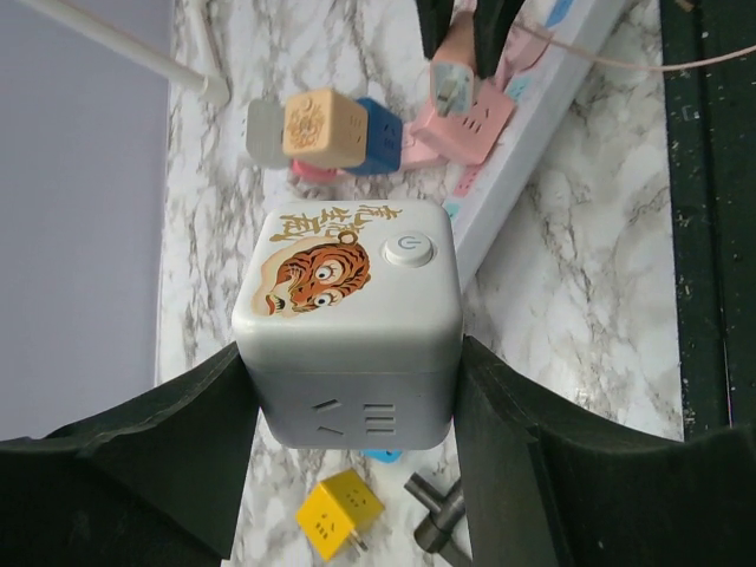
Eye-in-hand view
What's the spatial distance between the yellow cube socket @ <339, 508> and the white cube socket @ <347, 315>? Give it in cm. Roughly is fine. 42
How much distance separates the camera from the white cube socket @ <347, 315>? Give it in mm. 107
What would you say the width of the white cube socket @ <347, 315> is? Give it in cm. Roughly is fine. 5
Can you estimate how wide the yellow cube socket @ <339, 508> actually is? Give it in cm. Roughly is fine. 8
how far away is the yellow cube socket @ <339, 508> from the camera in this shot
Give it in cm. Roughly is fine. 46
